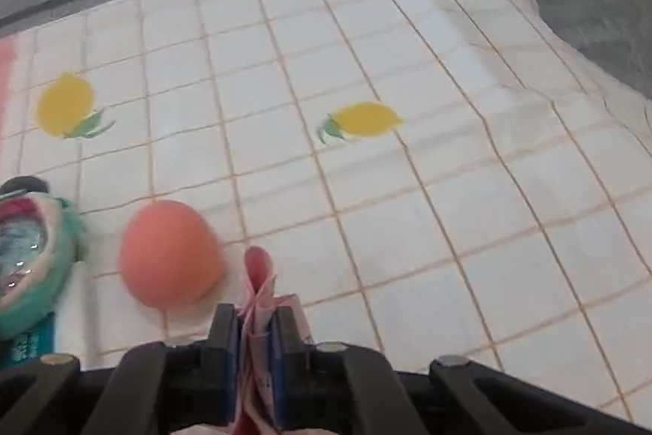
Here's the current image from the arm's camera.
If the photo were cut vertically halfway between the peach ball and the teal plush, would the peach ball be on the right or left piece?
Right.
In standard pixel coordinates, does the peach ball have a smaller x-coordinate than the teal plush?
No.
